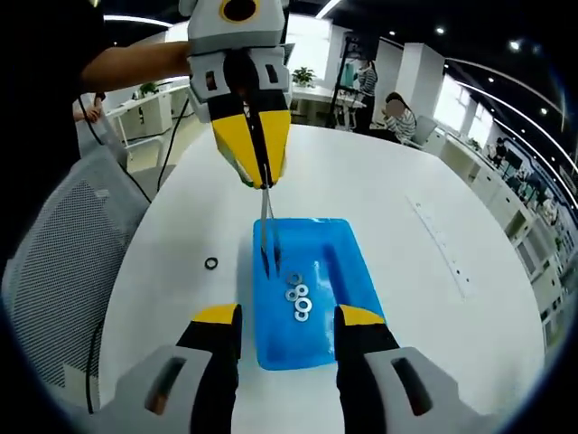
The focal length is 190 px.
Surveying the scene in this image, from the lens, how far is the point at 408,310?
0.210 m

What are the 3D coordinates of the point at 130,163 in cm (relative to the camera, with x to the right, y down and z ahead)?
(-211.9, -77.3, 178.8)

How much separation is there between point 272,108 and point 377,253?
0.261m

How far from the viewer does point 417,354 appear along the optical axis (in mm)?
48

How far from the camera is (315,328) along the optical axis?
189 millimetres

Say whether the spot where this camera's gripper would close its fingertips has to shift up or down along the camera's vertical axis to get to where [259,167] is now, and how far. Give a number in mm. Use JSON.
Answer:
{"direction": "up", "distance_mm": 92}

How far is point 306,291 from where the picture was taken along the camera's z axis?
21.9 cm

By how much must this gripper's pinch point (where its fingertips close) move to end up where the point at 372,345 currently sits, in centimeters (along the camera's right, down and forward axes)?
(3.1, -0.8, -6.1)

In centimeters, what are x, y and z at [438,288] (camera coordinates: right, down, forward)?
(24.9, 11.3, 23.6)

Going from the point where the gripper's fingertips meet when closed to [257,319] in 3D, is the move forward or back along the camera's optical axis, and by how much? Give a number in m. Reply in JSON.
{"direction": "forward", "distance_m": 0.026}

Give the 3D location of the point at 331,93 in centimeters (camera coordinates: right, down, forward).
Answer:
(56.6, -174.0, 214.0)

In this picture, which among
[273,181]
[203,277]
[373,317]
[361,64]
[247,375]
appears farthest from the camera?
[361,64]

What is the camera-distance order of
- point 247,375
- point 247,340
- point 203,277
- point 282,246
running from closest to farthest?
point 247,375, point 247,340, point 203,277, point 282,246

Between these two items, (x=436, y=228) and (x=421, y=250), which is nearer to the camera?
(x=421, y=250)

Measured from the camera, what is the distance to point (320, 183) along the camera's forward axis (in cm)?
40.3

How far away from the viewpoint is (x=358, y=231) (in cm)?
31.1

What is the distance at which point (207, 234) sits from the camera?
26.7 cm

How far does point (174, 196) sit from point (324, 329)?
33.8 centimetres

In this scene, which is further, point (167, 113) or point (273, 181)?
point (167, 113)

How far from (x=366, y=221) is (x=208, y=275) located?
27.5 cm

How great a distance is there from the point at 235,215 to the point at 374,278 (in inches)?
9.28

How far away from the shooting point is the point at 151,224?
0.863ft

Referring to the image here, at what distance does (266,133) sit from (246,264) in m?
0.181

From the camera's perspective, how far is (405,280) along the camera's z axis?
246 millimetres

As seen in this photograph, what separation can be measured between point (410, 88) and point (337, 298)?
14.295ft

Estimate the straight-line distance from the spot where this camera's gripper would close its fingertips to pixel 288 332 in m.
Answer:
0.082

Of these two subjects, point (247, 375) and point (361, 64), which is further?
point (361, 64)
